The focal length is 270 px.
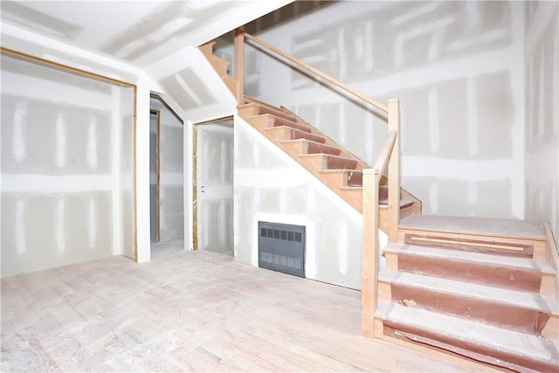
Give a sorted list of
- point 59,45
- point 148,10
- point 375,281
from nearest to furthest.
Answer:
point 375,281, point 148,10, point 59,45

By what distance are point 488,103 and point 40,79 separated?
5.08m

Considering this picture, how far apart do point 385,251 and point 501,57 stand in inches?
96.2

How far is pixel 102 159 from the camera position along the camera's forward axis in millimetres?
3768

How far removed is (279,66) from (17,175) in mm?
3744

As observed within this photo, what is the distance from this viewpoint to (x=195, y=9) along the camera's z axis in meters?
2.30

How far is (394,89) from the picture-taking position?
3.37 m

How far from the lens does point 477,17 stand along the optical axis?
2893 mm

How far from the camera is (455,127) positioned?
3.02 metres

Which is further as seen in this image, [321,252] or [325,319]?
[321,252]

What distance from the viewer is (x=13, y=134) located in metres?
3.03

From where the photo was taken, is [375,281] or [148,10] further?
[148,10]

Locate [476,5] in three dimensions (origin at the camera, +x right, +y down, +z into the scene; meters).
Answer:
(2.12, -1.95, 2.89)

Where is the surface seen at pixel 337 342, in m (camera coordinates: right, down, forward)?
(0.37, 1.01, 1.74)

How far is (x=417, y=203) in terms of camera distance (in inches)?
125

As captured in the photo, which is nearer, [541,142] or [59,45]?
[541,142]

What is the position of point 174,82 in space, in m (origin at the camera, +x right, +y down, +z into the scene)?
(-1.38, -1.36, 3.53)

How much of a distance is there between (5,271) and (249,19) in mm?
3754

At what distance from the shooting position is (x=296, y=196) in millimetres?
3039

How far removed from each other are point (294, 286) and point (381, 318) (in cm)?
111

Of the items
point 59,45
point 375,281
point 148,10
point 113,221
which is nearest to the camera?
point 375,281

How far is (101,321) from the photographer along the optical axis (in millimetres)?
2041

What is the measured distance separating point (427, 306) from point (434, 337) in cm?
23
